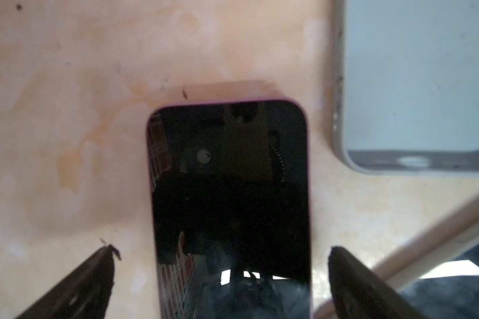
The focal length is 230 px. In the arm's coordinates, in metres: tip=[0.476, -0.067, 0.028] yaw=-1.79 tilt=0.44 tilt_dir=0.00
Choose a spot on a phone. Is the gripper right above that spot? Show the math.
Phone: pixel (228, 152)
Spot straight below the gripper: (222, 245)
Error right in the image ≈ 0.004 m
Error up in the image ≈ 0.043 m
Image right, in the arm's axes = (cos(yaw), sin(yaw)) = (cos(-1.79), sin(-1.79)) = (-0.217, -0.976)
Image up, in the arm's axes = (-sin(yaw), cos(yaw)) = (0.976, -0.217)
Move = error right × image right + error up × image up = 0.004 × (-0.217, -0.976) + 0.043 × (0.976, -0.217) = (0.041, -0.013) m
Goal = tip + move = (0.476, -0.067) + (0.041, -0.013) = (0.517, -0.080) m
Distance to move = √(0.041² + (-0.013)²) = 0.043 m
Lined up (within 0.02 m)? 0.043 ≥ 0.02, so no
